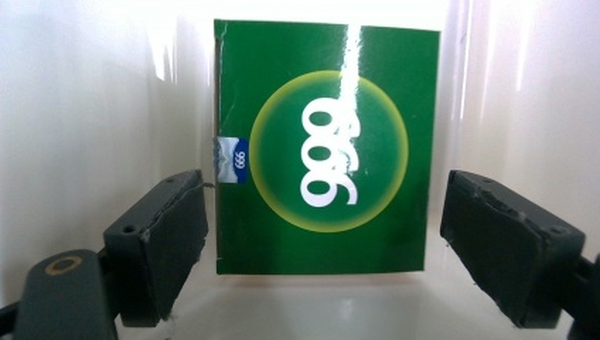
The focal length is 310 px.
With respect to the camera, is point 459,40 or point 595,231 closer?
point 459,40

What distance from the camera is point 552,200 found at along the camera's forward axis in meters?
0.193

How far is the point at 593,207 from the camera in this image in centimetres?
19.5

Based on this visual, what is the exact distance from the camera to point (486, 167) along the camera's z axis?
0.187 m

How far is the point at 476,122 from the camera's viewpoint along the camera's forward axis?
0.184 m

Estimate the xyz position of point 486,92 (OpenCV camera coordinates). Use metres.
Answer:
(0.112, -0.047, 0.182)

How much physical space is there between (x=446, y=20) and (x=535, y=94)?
0.235 feet

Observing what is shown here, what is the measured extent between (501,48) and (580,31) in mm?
47

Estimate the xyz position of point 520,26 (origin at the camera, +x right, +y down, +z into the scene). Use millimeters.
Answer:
(130, -85, 179)

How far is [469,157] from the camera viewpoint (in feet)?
0.608

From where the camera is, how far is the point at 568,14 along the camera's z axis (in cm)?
17.9

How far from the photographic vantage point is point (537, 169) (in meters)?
0.190

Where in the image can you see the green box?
(326, 149)

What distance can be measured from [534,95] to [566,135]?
33mm

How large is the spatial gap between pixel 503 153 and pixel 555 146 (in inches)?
1.34

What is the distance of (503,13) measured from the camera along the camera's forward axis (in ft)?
0.582
